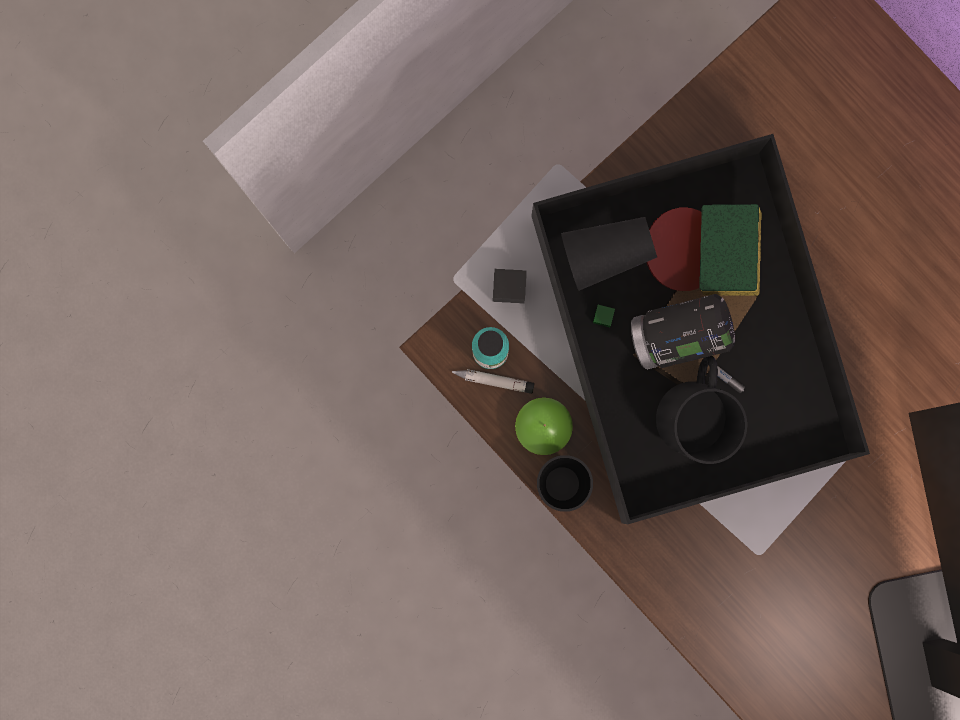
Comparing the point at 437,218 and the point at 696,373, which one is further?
the point at 437,218

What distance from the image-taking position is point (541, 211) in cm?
263.4

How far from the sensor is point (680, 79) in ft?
11.356

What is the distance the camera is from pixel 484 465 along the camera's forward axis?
11.230 ft

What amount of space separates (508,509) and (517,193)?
0.508m

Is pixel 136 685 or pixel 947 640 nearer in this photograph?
pixel 947 640

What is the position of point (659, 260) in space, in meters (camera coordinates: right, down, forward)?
(0.217, -0.120, 2.587)

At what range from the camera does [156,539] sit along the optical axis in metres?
3.418

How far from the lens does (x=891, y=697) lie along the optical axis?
2634 mm

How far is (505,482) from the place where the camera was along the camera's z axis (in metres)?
3.421

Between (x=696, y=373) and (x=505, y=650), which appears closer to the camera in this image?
(x=696, y=373)

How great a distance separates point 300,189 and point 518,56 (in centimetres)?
59.3

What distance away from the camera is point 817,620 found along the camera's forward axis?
2651mm

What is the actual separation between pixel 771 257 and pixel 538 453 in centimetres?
38.4

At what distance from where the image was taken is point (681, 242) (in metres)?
2.595

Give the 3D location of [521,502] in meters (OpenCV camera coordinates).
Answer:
(0.066, 0.228, 3.419)

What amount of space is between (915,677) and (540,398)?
22.67 inches
